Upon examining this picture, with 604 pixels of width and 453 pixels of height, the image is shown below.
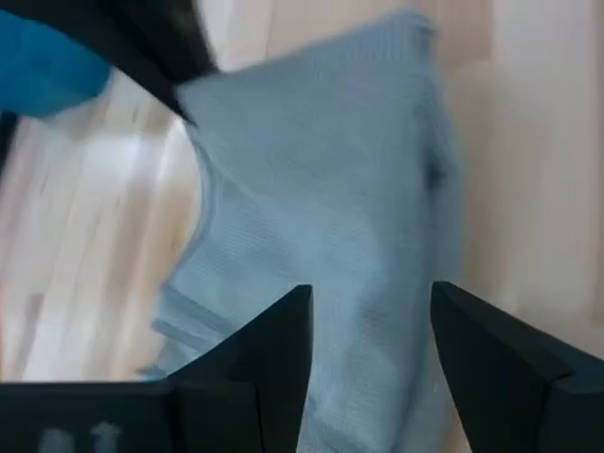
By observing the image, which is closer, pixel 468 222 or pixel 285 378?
pixel 285 378

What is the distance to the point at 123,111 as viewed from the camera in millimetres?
359

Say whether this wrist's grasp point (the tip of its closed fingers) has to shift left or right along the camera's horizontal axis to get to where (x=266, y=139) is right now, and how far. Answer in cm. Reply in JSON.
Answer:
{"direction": "left", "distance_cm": 3.1}

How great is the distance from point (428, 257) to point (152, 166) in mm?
226

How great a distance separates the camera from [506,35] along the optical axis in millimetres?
154

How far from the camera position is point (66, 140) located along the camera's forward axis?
0.426 meters

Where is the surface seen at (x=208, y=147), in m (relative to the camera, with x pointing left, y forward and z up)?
(0.035, 0.156, 0.029)

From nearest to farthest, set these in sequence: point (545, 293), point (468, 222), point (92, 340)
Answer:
point (545, 293) < point (468, 222) < point (92, 340)

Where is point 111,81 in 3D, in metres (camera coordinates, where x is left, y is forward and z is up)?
(0.178, 0.397, 0.137)

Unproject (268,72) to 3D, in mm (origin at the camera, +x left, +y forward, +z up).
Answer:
(11, 138, 51)

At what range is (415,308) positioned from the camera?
0.462 ft

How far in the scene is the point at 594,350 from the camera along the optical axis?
0.359ft

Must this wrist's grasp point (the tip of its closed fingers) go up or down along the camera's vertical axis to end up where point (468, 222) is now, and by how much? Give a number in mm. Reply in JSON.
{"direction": "up", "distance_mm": 22}

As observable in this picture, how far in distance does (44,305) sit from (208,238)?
0.692 ft

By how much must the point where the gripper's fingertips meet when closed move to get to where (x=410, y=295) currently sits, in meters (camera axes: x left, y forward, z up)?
(-0.020, 0.033, -0.004)

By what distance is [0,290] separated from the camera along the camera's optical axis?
42.1 centimetres

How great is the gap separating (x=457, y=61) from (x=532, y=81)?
0.111 feet

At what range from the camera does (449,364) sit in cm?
9.0

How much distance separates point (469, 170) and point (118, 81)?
1.144 ft

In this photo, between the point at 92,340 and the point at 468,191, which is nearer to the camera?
the point at 468,191

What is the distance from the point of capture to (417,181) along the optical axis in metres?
0.138

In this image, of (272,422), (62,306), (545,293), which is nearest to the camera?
(272,422)

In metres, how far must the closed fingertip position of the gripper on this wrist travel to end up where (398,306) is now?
0.038

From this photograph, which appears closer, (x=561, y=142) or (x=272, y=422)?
(x=272, y=422)

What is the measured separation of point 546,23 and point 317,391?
0.537 feet

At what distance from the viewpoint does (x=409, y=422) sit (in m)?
0.135

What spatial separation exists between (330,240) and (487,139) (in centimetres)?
7.1
